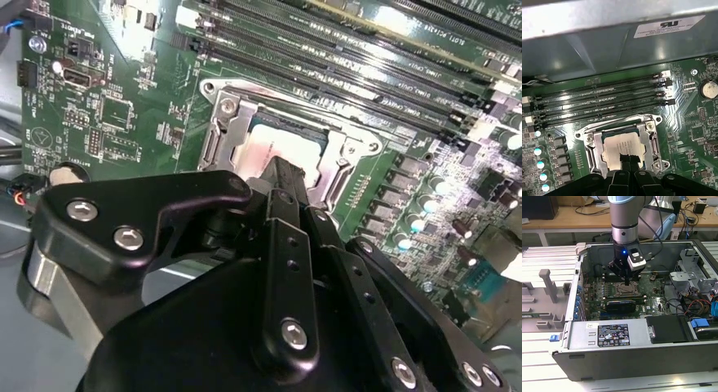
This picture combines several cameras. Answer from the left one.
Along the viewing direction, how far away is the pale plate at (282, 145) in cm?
17.4 cm
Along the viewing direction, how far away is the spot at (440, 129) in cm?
16.9 cm
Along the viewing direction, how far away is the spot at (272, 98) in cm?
16.8 cm
